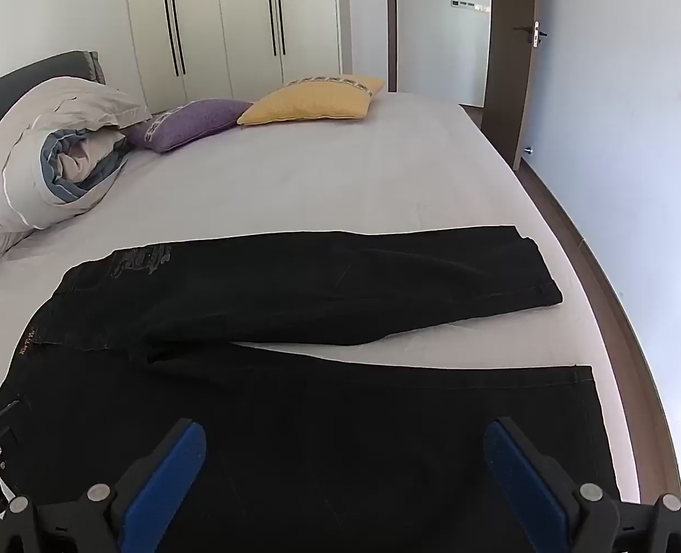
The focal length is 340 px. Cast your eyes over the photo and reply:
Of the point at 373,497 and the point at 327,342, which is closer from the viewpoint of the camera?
the point at 373,497

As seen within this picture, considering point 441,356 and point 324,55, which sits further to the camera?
point 324,55

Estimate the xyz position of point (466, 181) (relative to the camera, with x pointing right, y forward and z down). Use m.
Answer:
(0.255, 0.649, -0.202)

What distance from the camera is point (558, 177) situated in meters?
1.803

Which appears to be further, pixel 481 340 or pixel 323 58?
pixel 323 58

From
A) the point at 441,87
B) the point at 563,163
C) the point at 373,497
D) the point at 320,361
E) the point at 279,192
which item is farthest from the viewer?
the point at 441,87

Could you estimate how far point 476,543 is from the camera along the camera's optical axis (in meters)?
0.185

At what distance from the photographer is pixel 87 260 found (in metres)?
0.531

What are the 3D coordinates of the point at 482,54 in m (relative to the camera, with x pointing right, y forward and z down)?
(1.471, 2.828, -2.425)

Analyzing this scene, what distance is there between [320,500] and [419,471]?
8.4 cm

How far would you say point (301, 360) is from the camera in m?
0.327

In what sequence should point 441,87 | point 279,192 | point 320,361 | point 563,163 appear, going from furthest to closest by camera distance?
point 441,87 > point 563,163 > point 279,192 > point 320,361

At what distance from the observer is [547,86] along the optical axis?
5.669 feet

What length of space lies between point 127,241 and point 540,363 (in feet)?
2.276

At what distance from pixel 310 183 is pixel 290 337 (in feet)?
1.293

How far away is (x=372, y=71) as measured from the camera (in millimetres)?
2743

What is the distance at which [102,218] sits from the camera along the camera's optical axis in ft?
2.147

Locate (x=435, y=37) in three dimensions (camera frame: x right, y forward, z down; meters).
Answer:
(0.944, 2.756, -2.493)

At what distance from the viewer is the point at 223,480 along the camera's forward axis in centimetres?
23.7

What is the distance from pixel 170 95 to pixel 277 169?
254.5 centimetres

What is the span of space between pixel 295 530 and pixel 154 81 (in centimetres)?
325.5

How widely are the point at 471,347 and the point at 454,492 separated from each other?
156mm

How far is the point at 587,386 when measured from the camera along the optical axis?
279mm
